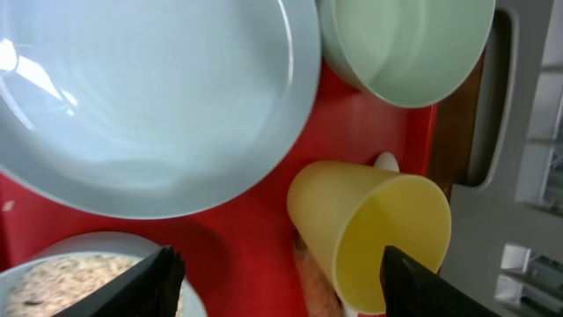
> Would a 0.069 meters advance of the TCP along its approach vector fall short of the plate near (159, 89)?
yes
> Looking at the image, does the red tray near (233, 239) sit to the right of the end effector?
no
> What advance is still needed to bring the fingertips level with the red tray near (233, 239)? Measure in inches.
3.6 inches or so.
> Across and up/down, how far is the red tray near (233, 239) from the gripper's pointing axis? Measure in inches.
It's 1.3 inches to the left and 2.8 inches down.
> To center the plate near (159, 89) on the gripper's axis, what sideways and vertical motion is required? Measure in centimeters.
The in-plane displacement from the gripper axis to the plate near (159, 89) amounts to 7.1 centimeters to the left and 3.6 centimeters up.
